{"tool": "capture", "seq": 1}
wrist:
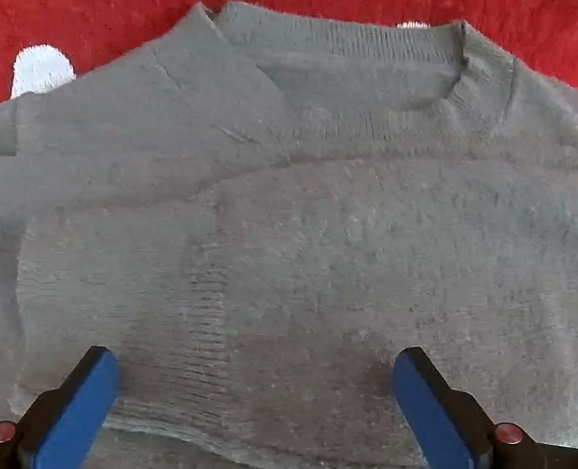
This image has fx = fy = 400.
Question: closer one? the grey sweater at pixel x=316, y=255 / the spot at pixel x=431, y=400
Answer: the spot at pixel x=431, y=400

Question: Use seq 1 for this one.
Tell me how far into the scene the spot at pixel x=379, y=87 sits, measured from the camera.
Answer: 16.6 cm

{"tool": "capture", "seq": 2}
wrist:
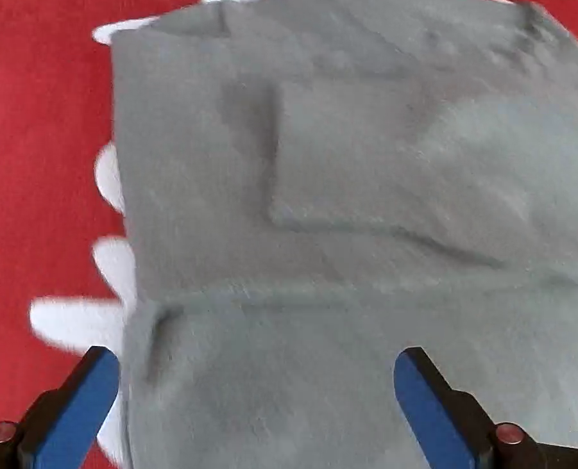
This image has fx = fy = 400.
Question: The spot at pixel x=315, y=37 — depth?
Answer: 21.1 cm

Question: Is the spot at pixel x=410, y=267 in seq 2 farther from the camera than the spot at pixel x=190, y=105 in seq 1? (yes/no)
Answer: yes

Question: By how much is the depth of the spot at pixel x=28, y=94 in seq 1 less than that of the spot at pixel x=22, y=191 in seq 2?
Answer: 4.8 cm

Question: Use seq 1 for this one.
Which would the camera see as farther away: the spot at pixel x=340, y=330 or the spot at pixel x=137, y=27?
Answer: the spot at pixel x=137, y=27

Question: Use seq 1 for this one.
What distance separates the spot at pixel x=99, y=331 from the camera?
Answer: 11.7 cm

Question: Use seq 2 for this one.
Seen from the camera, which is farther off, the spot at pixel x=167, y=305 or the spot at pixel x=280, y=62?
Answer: the spot at pixel x=280, y=62

